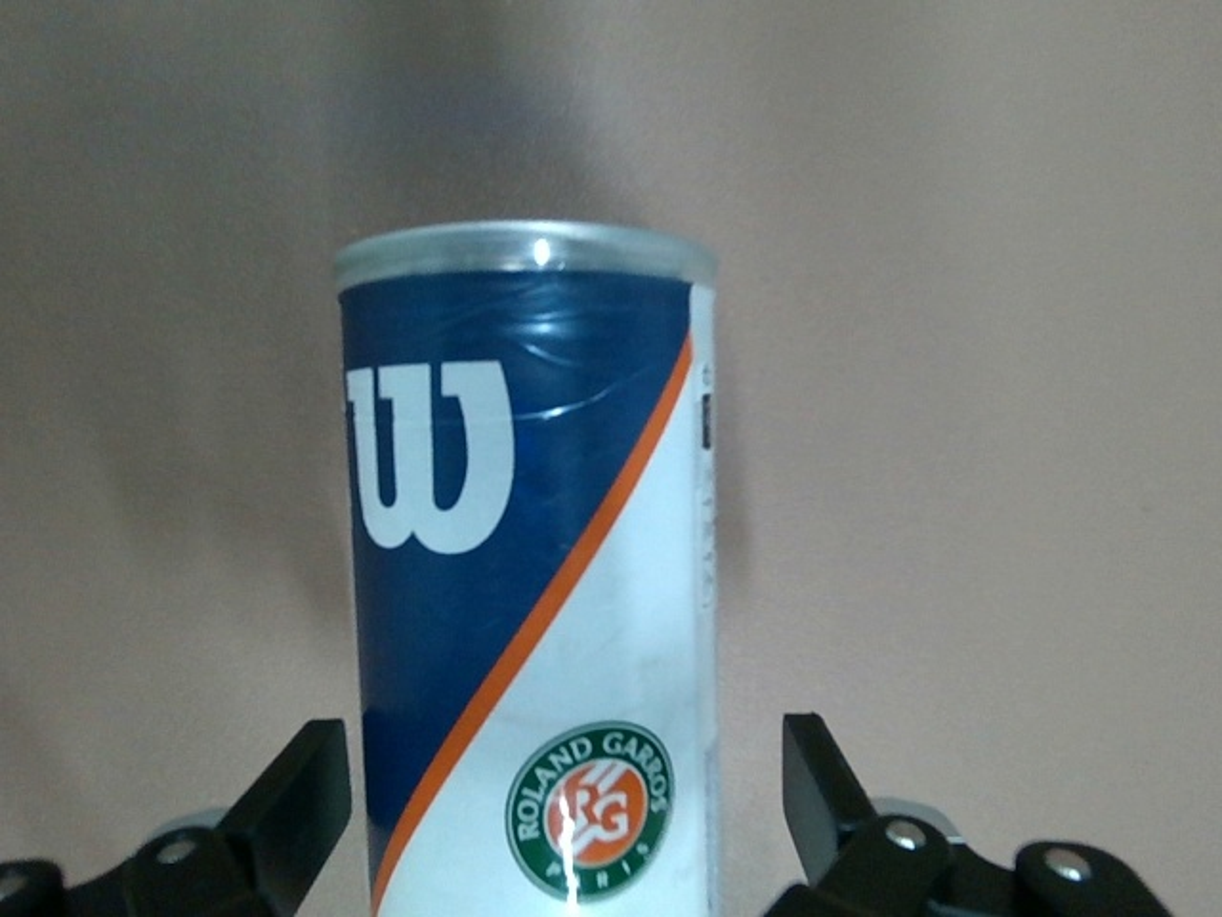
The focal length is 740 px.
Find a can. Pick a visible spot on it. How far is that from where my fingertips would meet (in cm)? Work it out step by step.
Where the fingertips would meet: pixel (566, 730), depth ≈ 16.4 cm
Can: pixel (527, 358), depth ≈ 10.9 cm
Forward = object depth - fingertip depth = 10.9 - 16.4 = -5.5 cm
Right of the fingertips ≈ -0.2 cm
Down from the fingertips ≈ -7.5 cm
Straight-line distance = √(forward² + right² + down²) = √((-5.5)² + (-0.2)² + (-7.5)²) = 9.3 cm
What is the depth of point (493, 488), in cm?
11.0
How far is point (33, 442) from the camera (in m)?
0.173
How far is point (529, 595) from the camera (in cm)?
11.1
